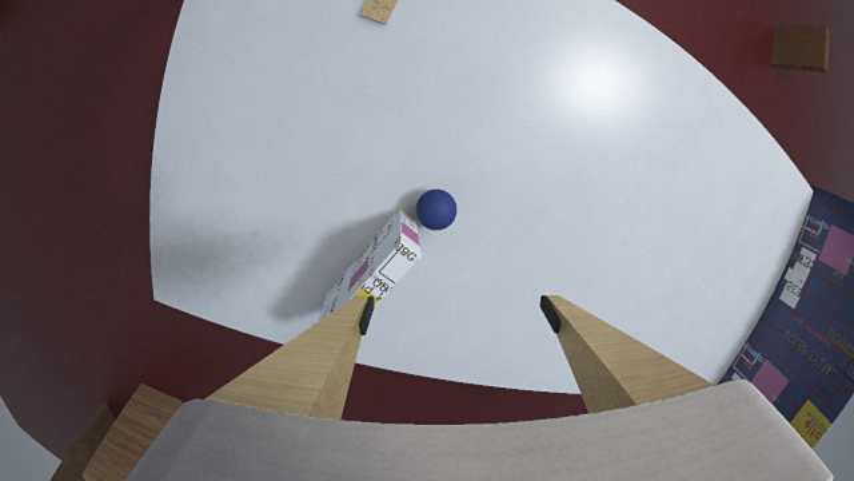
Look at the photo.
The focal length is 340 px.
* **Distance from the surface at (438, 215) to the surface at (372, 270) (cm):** 8.0 cm
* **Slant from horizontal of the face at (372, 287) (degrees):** 1 degree
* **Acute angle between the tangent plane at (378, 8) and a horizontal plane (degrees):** 0 degrees
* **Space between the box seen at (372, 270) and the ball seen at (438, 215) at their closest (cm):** 0.5 cm
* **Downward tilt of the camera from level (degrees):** 68 degrees
